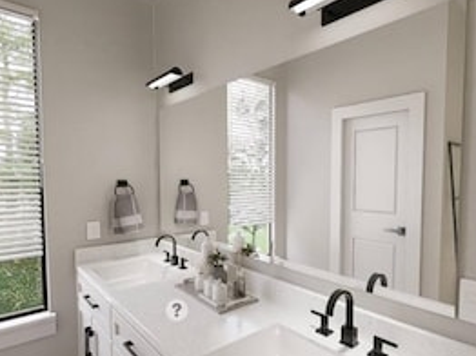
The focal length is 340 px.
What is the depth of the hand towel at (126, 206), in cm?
235.5
